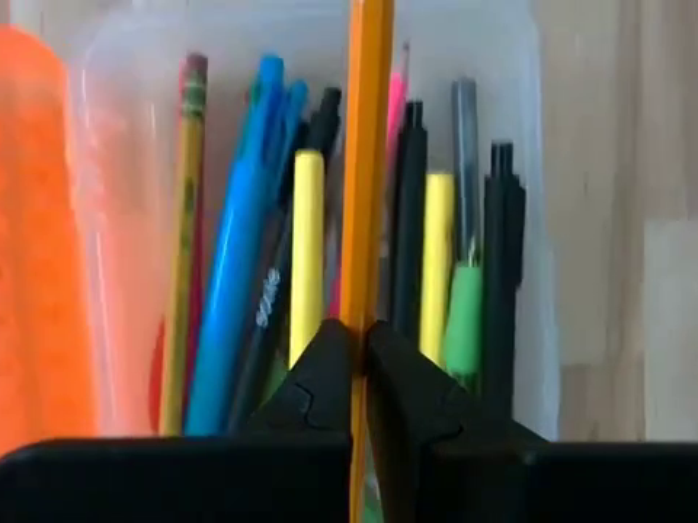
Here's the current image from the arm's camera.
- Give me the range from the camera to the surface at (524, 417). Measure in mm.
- Maybe 174 mm.
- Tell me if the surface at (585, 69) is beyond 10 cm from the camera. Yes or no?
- yes
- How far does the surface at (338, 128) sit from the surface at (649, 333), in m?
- ~0.132 m
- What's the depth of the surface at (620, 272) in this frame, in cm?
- Around 17.2 cm.
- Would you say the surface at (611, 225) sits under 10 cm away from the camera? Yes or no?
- no
